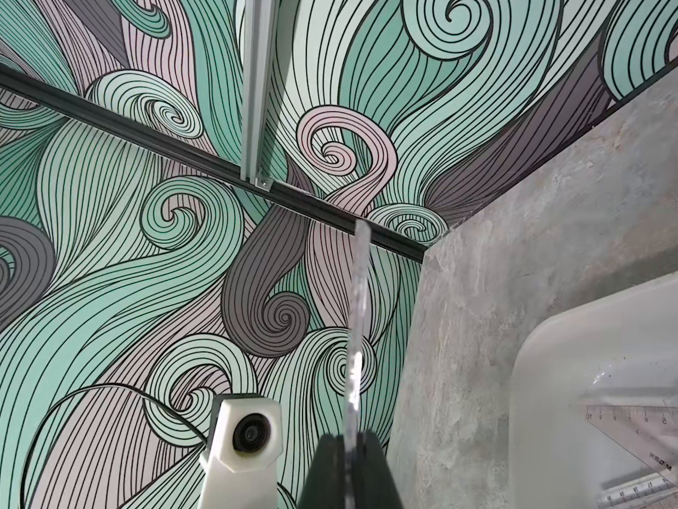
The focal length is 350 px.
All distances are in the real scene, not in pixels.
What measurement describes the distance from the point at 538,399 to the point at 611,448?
5.5 centimetres

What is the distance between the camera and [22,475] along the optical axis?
49.1 cm

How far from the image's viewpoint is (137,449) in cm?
53.7

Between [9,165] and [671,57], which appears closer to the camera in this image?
[671,57]

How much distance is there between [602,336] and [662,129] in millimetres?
173

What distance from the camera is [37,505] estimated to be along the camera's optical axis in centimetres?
48.8

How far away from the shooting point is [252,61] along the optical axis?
1.367ft

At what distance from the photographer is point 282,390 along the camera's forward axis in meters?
0.62

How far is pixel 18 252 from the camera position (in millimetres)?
561

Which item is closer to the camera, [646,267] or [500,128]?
[646,267]

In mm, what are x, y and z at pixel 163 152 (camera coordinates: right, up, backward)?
(-328, 178, -661)

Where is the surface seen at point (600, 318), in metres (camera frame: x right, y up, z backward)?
(0.176, -0.040, -0.236)

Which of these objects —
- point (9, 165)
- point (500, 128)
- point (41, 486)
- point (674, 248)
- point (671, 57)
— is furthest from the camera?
point (9, 165)

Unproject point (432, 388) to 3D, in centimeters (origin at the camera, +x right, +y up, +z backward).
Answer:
(13.5, -17.9, -50.7)

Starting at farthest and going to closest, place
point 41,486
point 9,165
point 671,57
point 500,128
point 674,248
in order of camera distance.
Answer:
point 9,165 → point 41,486 → point 500,128 → point 671,57 → point 674,248

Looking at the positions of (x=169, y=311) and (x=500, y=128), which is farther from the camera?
(x=169, y=311)

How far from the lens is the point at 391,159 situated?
0.55 m

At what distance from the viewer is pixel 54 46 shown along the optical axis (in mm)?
537

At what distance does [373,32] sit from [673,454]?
1.368 ft

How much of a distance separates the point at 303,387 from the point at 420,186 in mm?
387

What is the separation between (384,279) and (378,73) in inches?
15.49

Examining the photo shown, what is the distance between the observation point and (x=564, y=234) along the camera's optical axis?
35.0 cm

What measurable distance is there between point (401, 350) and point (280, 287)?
26.4 centimetres
